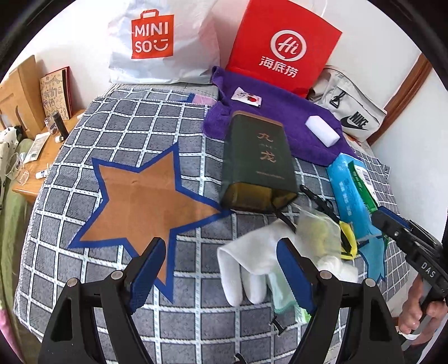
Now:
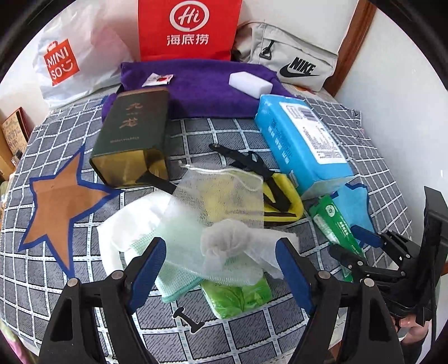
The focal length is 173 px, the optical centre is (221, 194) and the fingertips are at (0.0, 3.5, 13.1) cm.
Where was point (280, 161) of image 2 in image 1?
[342, 211]
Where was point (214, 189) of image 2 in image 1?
[319, 232]
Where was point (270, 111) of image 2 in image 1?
[346, 171]
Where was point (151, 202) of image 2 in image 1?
[275, 233]
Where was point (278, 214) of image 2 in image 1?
[345, 254]
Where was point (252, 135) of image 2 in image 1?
[325, 183]
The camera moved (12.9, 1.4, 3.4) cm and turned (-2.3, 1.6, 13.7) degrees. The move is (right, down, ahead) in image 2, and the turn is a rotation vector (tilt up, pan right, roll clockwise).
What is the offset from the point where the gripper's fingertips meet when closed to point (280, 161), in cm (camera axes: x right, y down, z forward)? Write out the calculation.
Match in image 1: (342, 211)
Lens distortion: too large to triangulate
Estimated depth ~ 22.3 cm
Right of the camera ~ 8.1 cm
Down from the camera ~ -4.5 cm
Offset = (right, down, depth) - fingertips = (8.1, -4.5, 22.3) - (0.0, 3.5, 13.1) = (8.1, -8.0, 9.2) cm
Would the fingertips close on that exact spot? no
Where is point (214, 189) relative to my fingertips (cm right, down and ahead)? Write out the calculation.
Match in image 1: (319, 232)
Lens distortion: too large to triangulate
Estimated depth ~ 15.5 cm
Right of the camera = (x - centre x) * depth / focal length = (214 - 221) * 15.5 / 173 = -0.6 cm
Down from the camera = (y - centre y) * depth / focal length = (189 - 194) * 15.5 / 173 = -0.4 cm
Offset = (right, down, depth) - fingertips = (-0.6, -0.4, 15.5) - (0.0, 3.5, 13.1) = (-0.6, -3.9, 2.4) cm
Would the fingertips close on that exact spot? no
